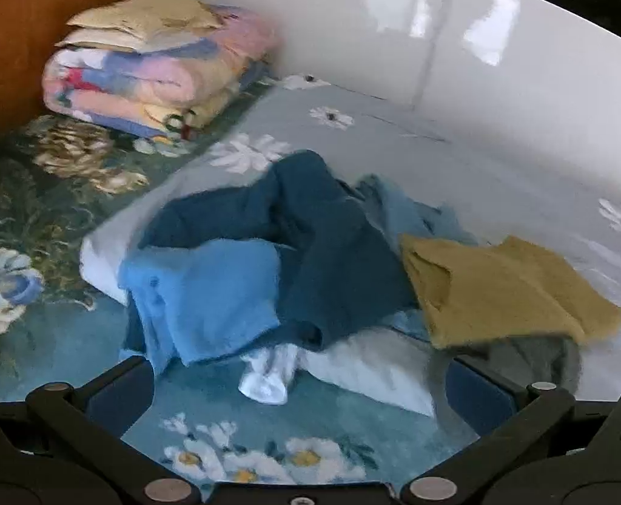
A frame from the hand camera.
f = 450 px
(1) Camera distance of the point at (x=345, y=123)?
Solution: about 1214 mm
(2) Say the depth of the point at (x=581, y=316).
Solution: about 682 mm
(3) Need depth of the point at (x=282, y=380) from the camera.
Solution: about 538 mm
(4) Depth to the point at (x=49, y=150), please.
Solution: about 882 mm
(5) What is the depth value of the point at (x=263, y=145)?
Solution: about 1025 mm
